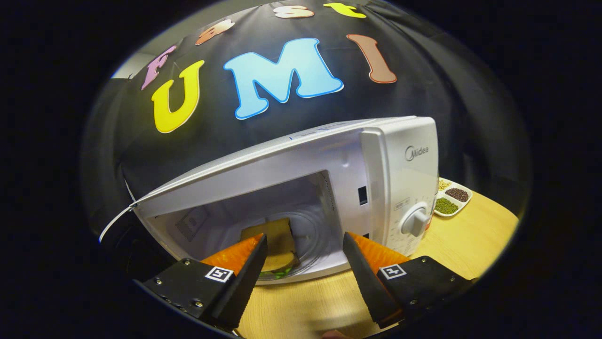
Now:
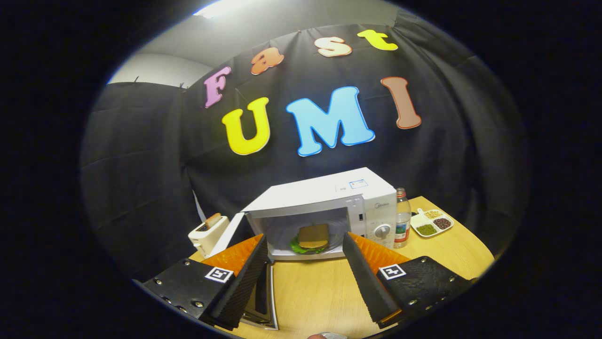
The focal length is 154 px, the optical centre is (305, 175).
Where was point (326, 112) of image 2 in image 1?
[276, 62]
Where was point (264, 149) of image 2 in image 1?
[193, 121]
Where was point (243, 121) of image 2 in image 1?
[171, 92]
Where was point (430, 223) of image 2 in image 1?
[442, 197]
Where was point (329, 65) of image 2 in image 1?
[286, 25]
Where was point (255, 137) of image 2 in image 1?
[181, 106]
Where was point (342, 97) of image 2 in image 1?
[298, 46]
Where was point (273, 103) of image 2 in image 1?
[210, 66]
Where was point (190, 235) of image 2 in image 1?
out of view
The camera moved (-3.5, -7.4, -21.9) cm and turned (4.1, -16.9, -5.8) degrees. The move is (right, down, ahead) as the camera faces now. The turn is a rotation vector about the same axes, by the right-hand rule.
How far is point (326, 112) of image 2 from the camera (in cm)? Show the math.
Match in image 1: (276, 62)
Lens distortion: too large to triangulate
Depth by eye ≈ 61.5 cm
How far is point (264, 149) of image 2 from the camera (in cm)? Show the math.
Match in image 1: (193, 121)
Lens distortion: too large to triangulate
Depth by eye ≈ 72.9 cm
